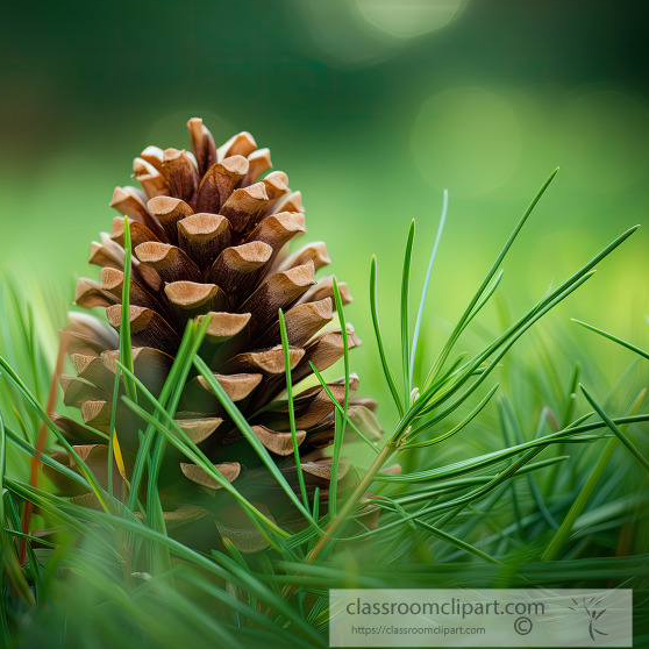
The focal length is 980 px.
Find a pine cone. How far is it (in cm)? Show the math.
Pixel: (243, 296)
Edge pixels: (191, 121), (240, 547)
Apparent size = √((240 - 191)² + (547 - 121)²) = 429 px
True size ≈ 7.5 cm
Depth = focal length × true size / apparent size = 980 × 7.5 / 429 = 17.1 cm
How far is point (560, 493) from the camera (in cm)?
18.4
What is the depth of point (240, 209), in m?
0.174
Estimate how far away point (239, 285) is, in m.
0.173
